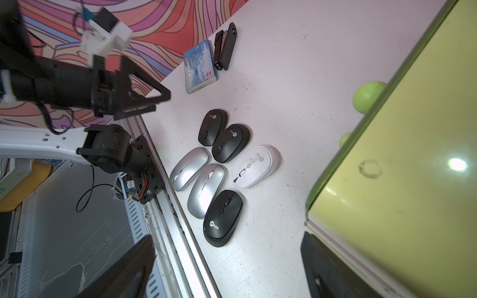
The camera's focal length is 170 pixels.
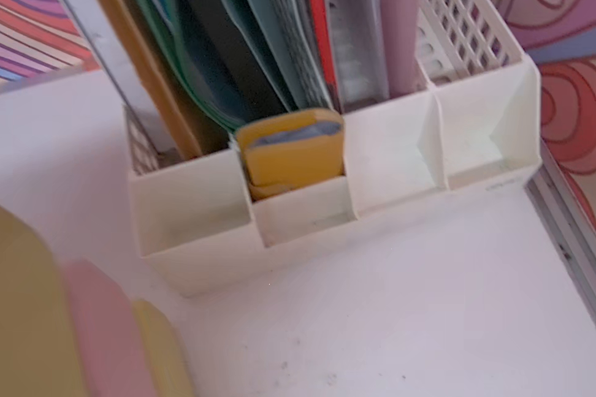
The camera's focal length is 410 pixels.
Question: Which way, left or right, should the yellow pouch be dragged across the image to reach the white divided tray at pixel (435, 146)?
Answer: Right

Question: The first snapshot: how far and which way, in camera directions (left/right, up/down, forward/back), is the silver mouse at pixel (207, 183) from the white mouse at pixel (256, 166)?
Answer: Left: 4 inches, down: 1 inch and forward: 1 inch

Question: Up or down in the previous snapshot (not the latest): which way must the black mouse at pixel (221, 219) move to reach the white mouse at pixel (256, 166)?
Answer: Up

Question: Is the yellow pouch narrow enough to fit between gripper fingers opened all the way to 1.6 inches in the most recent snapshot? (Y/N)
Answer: N

